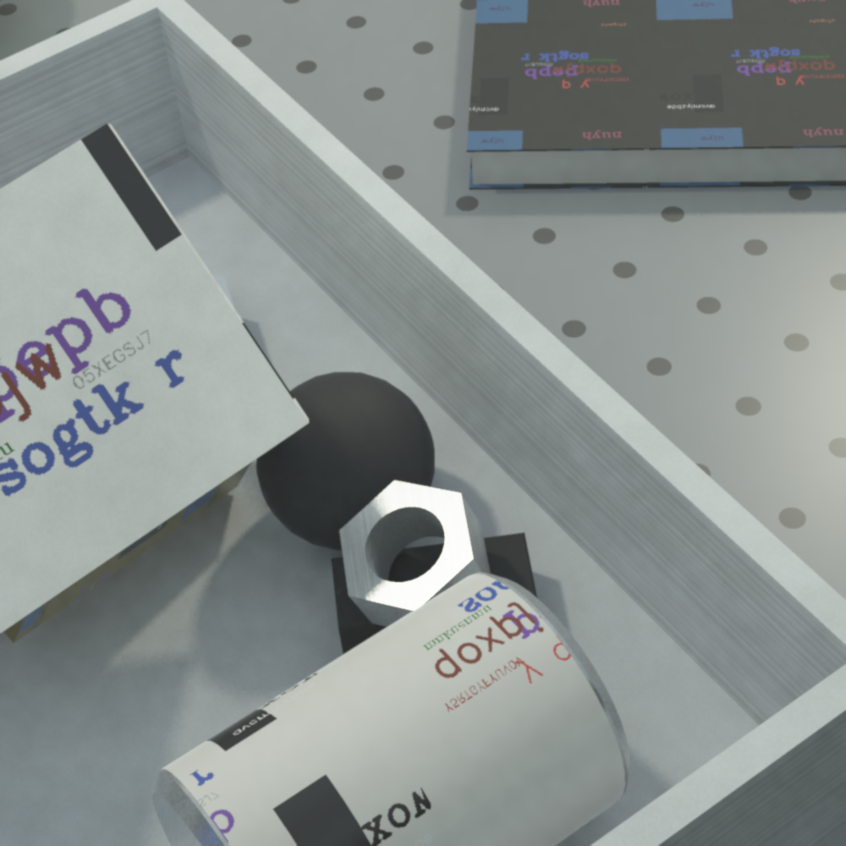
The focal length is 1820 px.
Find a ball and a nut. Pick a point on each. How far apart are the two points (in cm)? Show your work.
Ball: at (344, 454), depth ≈ 54.8 cm
Nut: at (397, 529), depth ≈ 54.6 cm
Offset across the image ≈ 2.7 cm
Depth offset = 54.8 - 54.6 = 0.2 cm
Total distance = sqrt(offset across the image^2 + depth offset^2) = sqrt(2.7^2 + 0.2^2) = 2.7 cm
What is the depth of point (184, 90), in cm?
68.7
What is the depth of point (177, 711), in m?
0.553
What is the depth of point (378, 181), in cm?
59.6
